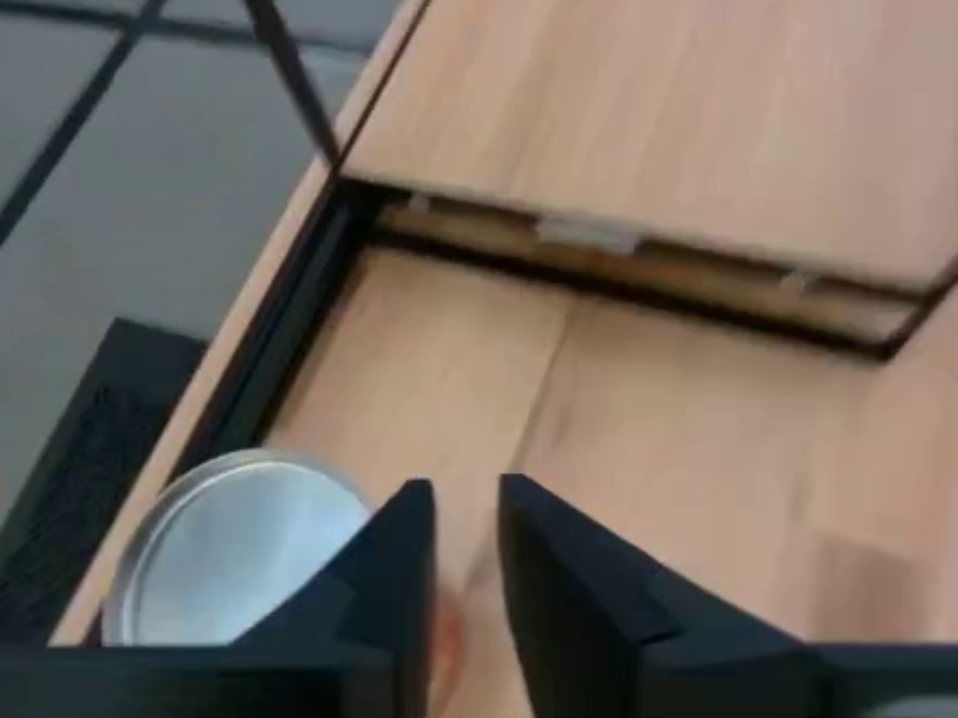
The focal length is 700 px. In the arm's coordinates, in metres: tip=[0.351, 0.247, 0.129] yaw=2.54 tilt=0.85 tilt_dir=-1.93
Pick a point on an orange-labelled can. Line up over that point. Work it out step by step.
Orange-labelled can: at (230, 563)
Spot straight below the gripper: (540, 627)
Gap right in the picture ≈ -0.061 m
Gap up in the picture ≈ 0.003 m
Picture right, in the arm's axes = (cos(yaw), sin(yaw)) = (cos(2.54), sin(2.54)) = (-0.824, 0.566)
Picture up, in the arm's axes = (-sin(yaw), cos(yaw)) = (-0.566, -0.824)
Move = gap right × picture right + gap up × picture up = -0.061 × (-0.824, 0.566) + 0.003 × (-0.566, -0.824) = (0.049, -0.037) m
Goal = tip + move = (0.351, 0.247) + (0.049, -0.037) = (0.400, 0.210) m
Distance to move = √(0.049² + (-0.037)²) = 0.061 m
Lined up before moving (within 0.02 m)? 0.061 ≥ 0.02, so no
